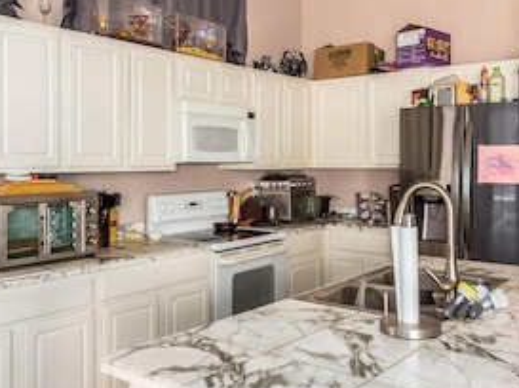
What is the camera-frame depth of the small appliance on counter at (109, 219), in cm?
355.7
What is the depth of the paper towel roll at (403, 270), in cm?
167.2
